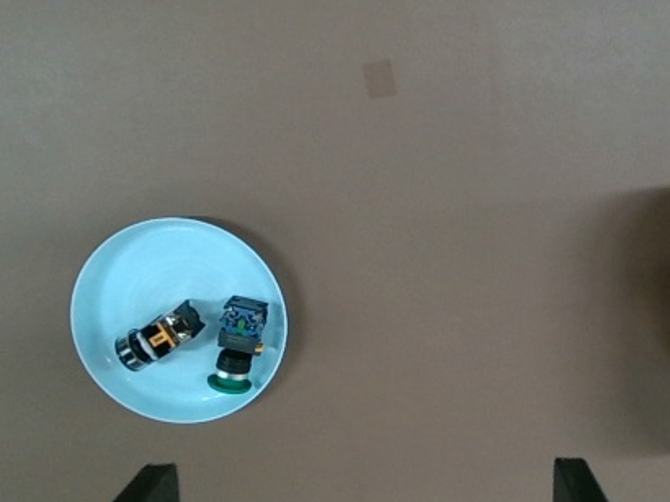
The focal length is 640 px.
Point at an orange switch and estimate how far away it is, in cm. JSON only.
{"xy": [157, 342], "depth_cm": 52.5}
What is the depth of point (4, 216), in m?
0.539
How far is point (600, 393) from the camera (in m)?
0.581
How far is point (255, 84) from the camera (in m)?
0.524
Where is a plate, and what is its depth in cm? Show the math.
Position in the image: (146, 272)
Edge pixels: (71, 320), (286, 320)
Span in the image = 286 - 71 = 215 px
Actual span: about 18.5 cm
Depth = focal length * actual span / span in the image = 640 * 18.5 / 215 = 55.1 cm
